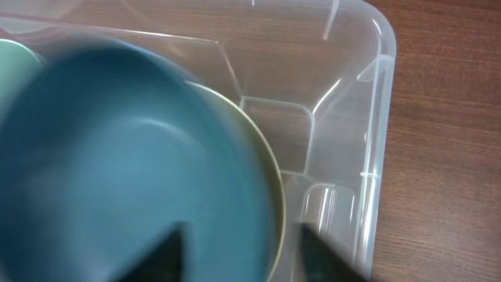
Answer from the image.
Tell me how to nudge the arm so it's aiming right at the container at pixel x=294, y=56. right by 1.9 in and up by 1.6 in
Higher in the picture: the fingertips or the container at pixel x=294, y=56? the container at pixel x=294, y=56
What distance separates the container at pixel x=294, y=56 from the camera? roughly 10.6 in
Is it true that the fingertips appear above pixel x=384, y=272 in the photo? yes
